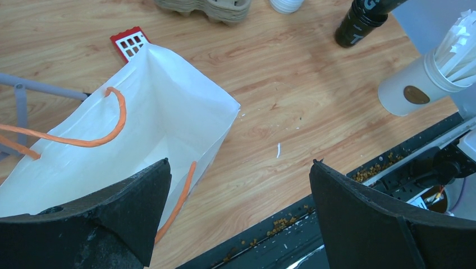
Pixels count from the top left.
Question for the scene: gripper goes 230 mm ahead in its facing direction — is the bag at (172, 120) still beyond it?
No
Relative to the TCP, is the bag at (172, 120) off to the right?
No
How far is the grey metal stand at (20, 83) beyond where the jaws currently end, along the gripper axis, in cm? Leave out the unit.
16.6
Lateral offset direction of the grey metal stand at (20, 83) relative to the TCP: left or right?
left
